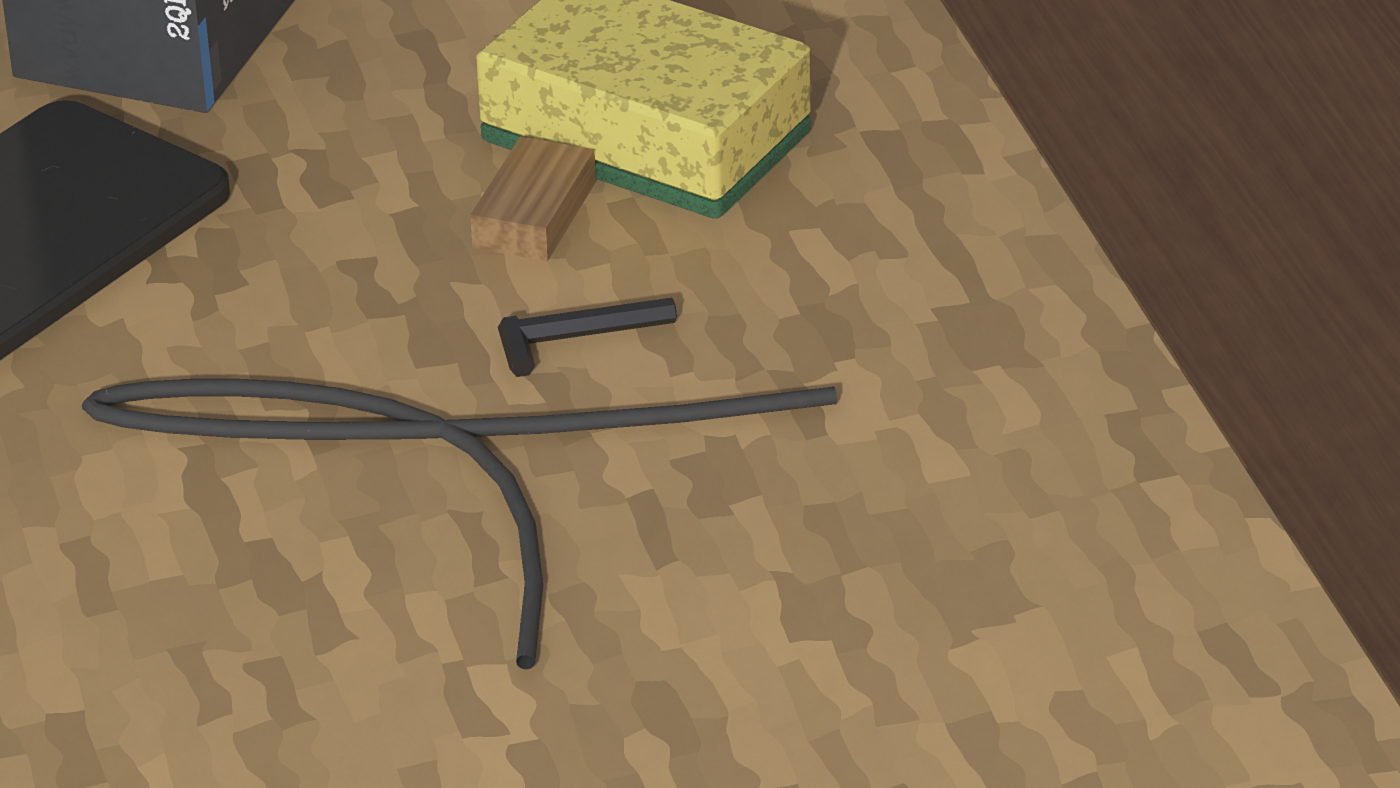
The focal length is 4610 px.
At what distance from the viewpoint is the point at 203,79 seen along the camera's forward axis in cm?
141.5

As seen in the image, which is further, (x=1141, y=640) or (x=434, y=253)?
(x=434, y=253)

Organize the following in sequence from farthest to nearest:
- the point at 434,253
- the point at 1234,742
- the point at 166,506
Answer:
the point at 434,253 → the point at 166,506 → the point at 1234,742

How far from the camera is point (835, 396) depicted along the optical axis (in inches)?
51.06

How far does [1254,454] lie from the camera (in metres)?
2.623

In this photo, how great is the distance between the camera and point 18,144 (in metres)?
1.398

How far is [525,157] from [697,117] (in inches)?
2.23

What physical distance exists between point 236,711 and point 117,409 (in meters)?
0.131

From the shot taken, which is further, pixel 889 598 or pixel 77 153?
pixel 77 153

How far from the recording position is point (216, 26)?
1.416 m

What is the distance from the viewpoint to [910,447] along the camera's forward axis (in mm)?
1284

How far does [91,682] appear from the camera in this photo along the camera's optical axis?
121.3cm

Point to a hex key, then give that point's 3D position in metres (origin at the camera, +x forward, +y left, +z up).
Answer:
(577,326), at (1.324, 0.035, 0.019)

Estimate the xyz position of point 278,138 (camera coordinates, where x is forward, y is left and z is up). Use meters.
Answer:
(1.412, 0.129, 0.078)

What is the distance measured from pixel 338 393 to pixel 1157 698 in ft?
0.842

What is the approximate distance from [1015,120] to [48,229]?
0.295 meters

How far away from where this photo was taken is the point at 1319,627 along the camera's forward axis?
4.000 ft

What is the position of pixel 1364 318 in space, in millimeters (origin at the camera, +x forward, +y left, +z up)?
(2722, -392, 45)
